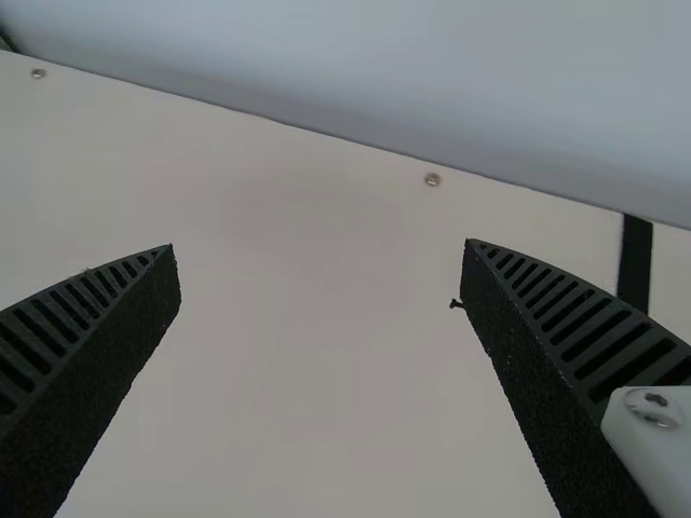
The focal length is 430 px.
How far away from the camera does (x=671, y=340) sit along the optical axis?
2.89 inches

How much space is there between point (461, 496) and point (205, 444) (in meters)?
0.176

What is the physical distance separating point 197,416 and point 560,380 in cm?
28.5

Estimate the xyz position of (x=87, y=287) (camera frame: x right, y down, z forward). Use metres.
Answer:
(-0.059, 0.007, 0.096)

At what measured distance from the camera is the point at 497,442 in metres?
0.287

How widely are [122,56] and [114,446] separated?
0.423 metres

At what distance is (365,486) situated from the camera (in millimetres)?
278

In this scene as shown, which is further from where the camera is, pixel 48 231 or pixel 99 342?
pixel 48 231

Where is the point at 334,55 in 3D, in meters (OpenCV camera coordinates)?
(-0.011, -0.185, 0.384)

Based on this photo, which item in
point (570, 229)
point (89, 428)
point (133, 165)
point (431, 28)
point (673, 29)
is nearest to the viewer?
point (89, 428)

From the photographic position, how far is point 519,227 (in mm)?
360

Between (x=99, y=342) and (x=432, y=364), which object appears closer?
(x=99, y=342)

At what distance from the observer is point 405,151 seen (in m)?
0.450

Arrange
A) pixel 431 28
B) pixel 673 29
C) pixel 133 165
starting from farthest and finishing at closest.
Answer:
pixel 133 165, pixel 431 28, pixel 673 29

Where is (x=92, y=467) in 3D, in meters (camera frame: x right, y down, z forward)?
(-0.175, 0.144, 0.289)

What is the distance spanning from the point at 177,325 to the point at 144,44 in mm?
324

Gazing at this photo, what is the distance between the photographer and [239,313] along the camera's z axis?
0.334 metres

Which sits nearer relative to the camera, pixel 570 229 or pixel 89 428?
pixel 89 428

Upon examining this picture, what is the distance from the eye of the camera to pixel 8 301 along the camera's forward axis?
1.136 feet

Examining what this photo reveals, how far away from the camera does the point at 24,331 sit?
0.261 ft

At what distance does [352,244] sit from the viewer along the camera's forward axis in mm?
358

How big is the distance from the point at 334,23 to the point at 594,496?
14.96 inches

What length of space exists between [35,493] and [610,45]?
1.253 ft
